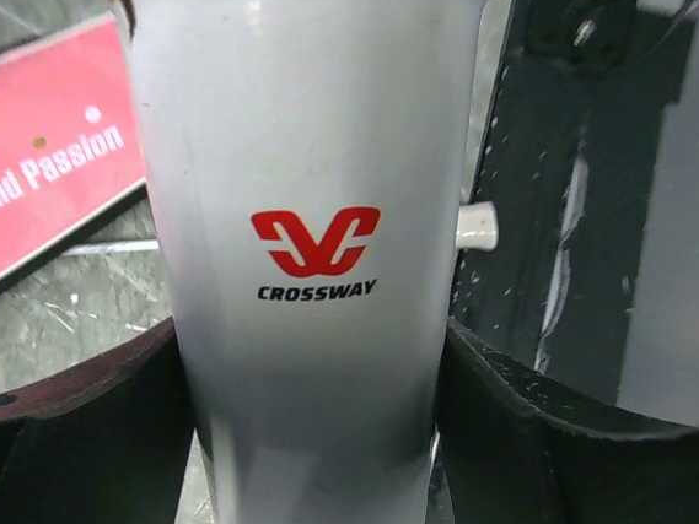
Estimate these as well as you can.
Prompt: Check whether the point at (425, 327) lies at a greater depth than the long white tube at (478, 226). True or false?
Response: False

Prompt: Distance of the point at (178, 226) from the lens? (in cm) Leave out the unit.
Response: 8.8

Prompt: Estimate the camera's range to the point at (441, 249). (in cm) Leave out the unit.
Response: 9.8

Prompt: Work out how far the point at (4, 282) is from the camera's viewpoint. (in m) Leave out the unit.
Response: 0.314

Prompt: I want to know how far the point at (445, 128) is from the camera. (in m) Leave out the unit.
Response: 0.086

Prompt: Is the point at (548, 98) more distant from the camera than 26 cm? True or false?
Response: True

